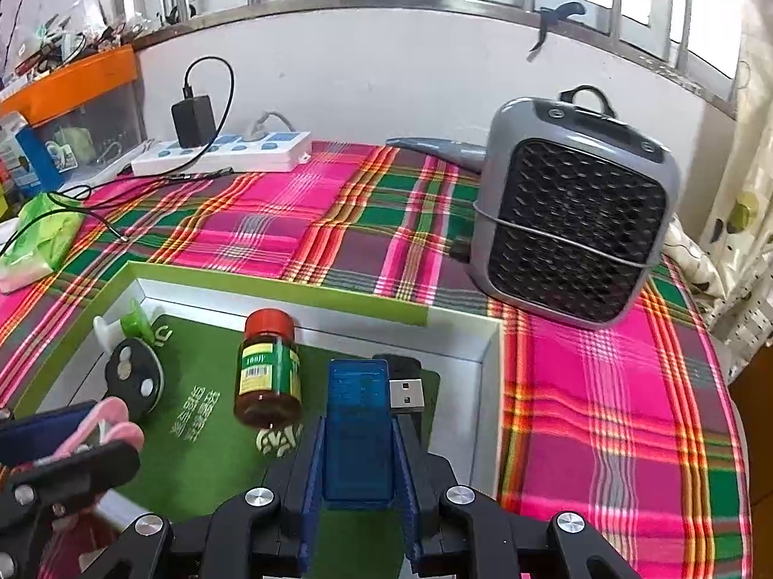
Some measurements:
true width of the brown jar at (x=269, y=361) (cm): 3
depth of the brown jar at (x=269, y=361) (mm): 162
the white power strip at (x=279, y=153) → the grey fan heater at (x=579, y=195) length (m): 0.31
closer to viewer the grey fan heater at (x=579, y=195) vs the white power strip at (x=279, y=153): grey fan heater
